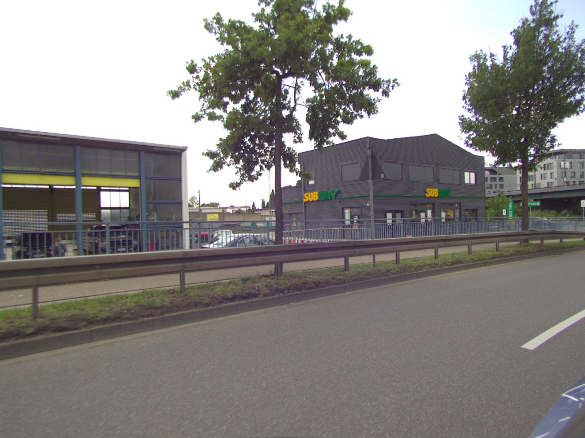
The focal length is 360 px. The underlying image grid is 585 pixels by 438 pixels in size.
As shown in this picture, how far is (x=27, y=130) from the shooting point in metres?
15.6

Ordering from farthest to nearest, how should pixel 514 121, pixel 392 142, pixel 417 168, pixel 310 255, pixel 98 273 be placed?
pixel 417 168, pixel 392 142, pixel 514 121, pixel 310 255, pixel 98 273

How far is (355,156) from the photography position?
26.0 m

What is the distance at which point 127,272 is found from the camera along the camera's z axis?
16.1 feet

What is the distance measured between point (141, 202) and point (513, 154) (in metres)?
17.7

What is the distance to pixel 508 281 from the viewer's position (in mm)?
8218

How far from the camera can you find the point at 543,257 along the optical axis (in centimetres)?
1281

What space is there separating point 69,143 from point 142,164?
3490 mm

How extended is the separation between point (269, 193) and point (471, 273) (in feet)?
160

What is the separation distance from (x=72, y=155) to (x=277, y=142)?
13558 millimetres

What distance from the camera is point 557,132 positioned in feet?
49.8

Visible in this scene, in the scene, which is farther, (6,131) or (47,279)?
(6,131)

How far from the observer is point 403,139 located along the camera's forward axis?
27.6m

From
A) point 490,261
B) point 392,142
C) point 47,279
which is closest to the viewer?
point 47,279

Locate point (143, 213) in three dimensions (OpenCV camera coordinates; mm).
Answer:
(-8110, -276, 19558)

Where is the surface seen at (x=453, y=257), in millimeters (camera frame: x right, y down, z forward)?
(4566, 1065, 10463)

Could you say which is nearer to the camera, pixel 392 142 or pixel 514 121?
pixel 514 121

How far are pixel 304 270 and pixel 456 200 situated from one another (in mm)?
28195

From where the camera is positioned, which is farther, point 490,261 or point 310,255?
point 490,261

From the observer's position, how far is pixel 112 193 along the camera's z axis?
2829 centimetres

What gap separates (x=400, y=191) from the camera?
27.5m

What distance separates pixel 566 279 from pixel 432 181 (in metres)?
22.5

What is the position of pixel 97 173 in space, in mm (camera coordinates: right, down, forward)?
(-9931, -2253, 18169)
